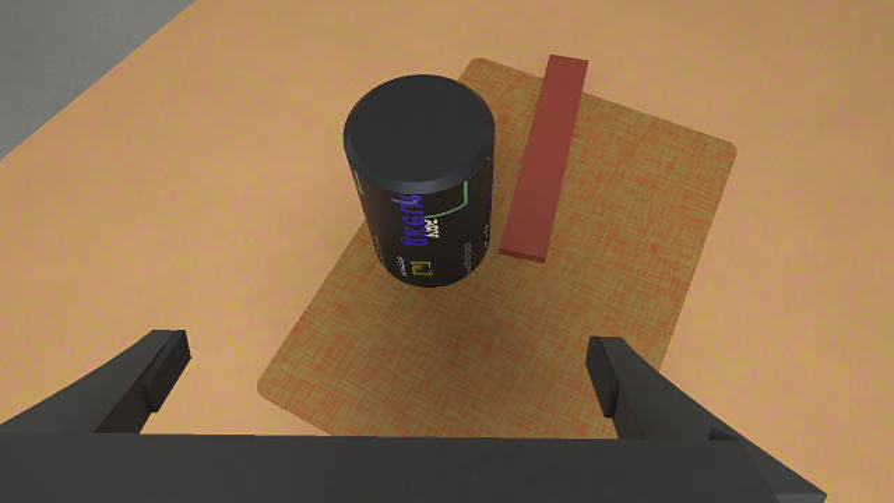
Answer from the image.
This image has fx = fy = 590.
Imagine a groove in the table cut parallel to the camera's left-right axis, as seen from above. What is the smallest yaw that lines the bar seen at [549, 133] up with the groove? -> 75 degrees
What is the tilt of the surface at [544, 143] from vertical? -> 90 degrees
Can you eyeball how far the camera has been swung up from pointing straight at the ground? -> 28 degrees
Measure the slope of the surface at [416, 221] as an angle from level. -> 90 degrees
